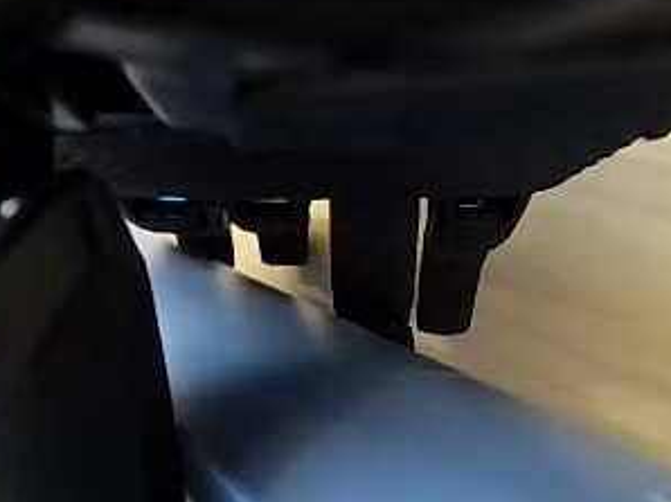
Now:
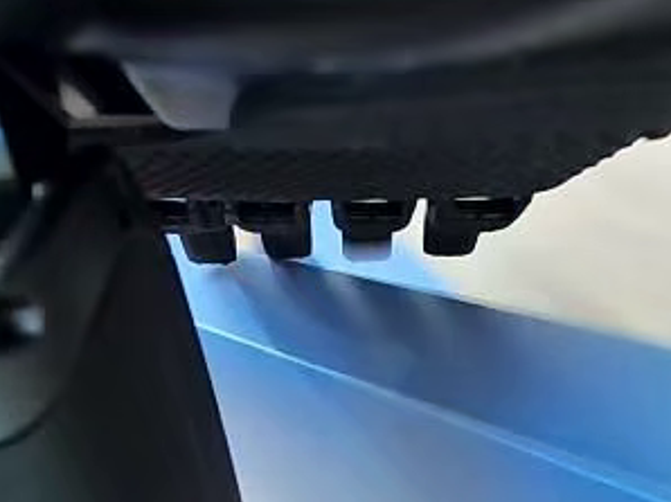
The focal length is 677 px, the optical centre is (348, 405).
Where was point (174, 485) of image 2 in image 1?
on the gripper
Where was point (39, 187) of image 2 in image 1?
on the gripper
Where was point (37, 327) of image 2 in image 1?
on the gripper
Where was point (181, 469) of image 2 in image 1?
on the gripper
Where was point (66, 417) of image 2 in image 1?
on the gripper
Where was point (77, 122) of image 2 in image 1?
on the gripper
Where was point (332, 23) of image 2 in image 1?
on the gripper
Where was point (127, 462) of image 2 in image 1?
on the gripper
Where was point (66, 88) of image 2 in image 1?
on the gripper
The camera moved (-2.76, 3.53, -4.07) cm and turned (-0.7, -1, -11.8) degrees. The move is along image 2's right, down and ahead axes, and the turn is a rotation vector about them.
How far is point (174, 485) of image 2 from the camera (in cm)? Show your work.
Same point in image 1: it moves with the camera, so can't triangulate
Depth ≈ 6.6 cm
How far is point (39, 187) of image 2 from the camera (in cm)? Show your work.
Same point in image 1: it moves with the camera, so can't triangulate
Depth ≈ 5.3 cm
